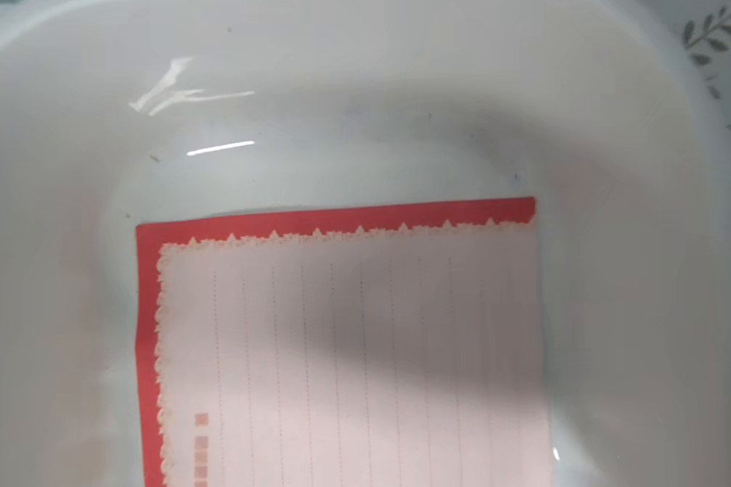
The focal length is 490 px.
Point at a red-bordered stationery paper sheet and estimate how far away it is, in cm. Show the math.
Pixel: (347, 452)
Opposite edges: (145, 471), (550, 452)
Size in pixels = √((550 − 145)² + (471 − 452)²) = 405 px
Actual size ≈ 12.6 cm
Distance = focal length × actual size ÷ size in pixels = 490 × 12.6 ÷ 405 = 15.2 cm
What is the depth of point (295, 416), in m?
0.152
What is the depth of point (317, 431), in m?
0.151
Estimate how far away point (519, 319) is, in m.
0.151
